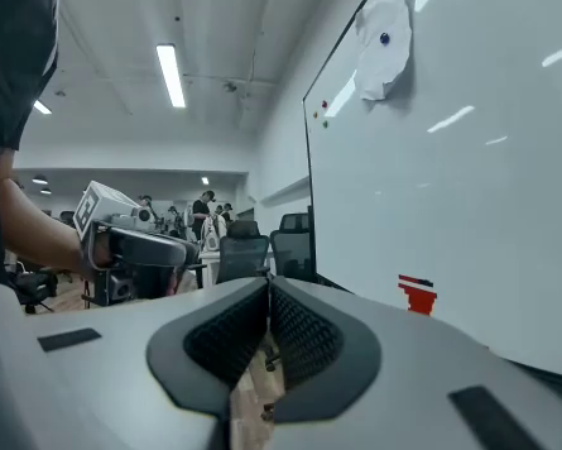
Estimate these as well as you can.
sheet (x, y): column 385, row 47
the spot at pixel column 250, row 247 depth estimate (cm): 208
